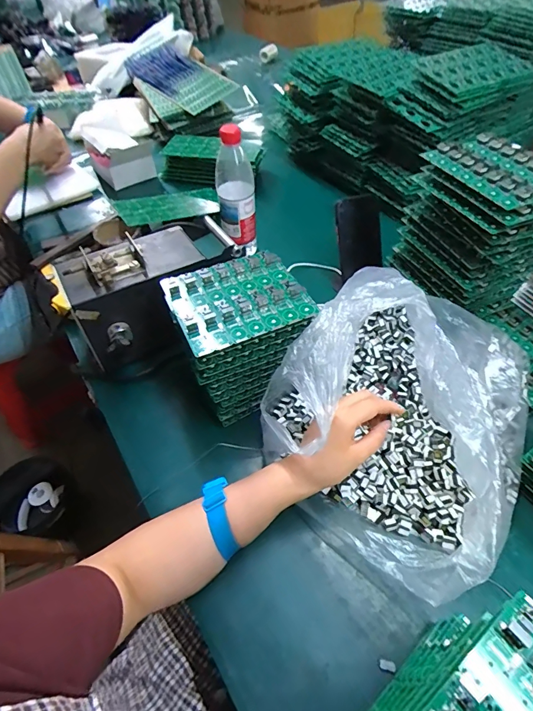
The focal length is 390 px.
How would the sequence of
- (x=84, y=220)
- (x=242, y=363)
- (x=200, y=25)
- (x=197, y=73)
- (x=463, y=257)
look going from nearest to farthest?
(x=242, y=363), (x=463, y=257), (x=84, y=220), (x=197, y=73), (x=200, y=25)

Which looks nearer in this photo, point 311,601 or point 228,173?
point 311,601

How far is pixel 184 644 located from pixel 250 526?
0.561 feet

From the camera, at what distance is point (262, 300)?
461mm

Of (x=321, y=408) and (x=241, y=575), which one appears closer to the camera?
(x=321, y=408)

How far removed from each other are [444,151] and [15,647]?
0.639 metres

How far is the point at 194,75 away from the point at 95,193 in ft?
1.477

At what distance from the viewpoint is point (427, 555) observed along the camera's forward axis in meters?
0.401

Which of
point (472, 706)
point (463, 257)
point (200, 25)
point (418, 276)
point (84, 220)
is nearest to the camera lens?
point (472, 706)

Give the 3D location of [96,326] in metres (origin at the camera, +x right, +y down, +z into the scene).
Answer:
(-0.219, -0.038, 0.505)

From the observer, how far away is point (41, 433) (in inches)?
45.97

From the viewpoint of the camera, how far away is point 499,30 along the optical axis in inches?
27.85

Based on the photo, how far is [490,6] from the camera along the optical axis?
746 mm

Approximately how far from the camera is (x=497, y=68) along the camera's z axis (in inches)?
26.19

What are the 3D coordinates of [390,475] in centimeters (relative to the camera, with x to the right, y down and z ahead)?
(14.3, 13.8, 45.0)

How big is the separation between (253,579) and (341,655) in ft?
0.338

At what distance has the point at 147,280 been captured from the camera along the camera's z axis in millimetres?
503

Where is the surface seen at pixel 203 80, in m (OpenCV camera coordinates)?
(-0.164, -0.714, 1.014)

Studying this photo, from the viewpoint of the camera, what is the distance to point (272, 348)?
465 mm

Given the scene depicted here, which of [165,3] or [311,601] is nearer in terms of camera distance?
[311,601]

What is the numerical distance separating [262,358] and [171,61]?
1065 millimetres

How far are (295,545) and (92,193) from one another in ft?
2.721

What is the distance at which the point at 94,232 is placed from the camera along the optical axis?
2.386ft
